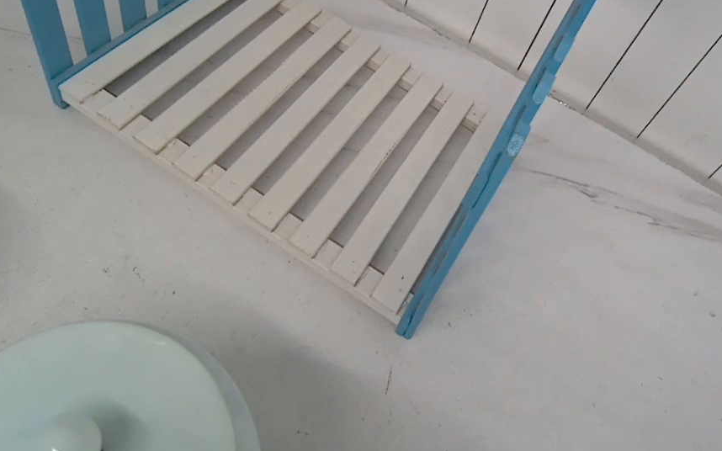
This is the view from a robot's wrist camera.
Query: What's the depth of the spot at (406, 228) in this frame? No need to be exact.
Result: Roughly 16 in.
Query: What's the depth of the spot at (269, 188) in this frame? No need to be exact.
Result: Roughly 16 in.
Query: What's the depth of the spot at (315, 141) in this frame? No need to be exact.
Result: Roughly 17 in.
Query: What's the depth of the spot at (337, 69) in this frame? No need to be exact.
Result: Roughly 19 in.
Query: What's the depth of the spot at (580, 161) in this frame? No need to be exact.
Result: Roughly 20 in.
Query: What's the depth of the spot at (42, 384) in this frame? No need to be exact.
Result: Roughly 8 in.
